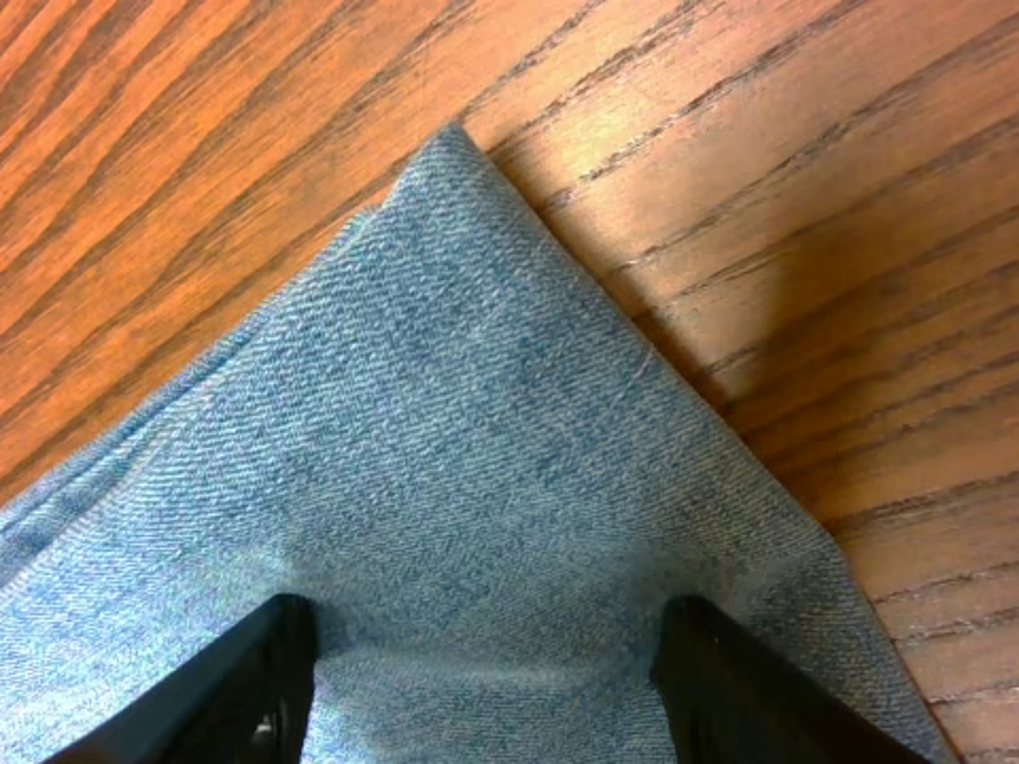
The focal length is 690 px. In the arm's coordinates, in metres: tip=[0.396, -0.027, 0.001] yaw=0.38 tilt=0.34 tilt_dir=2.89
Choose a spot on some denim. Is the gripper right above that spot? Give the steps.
Denim: pixel (436, 457)
Going straight down, the gripper lands at: (498, 608)
Gap right in the image ≈ -0.009 m
Gap up in the image ≈ 0.023 m
Image right, in the arm's axes = (cos(yaw), sin(yaw)) = (cos(0.38), sin(0.38)) = (0.929, 0.371)
Image up, in the arm's axes = (-sin(yaw), cos(yaw)) = (-0.371, 0.929)
Move = gap right · image right + gap up · image up = -0.009 · (0.929, 0.371) + 0.023 · (-0.371, 0.929) = (-0.017, 0.018) m
Goal = tip + move = (0.396, -0.027) + (-0.017, 0.018) = (0.379, -0.009) m
Distance to move = √((-0.017)² + 0.018²) = 0.025 m
Lined up (within 0.02 m)? 0.025 ≥ 0.02, so no
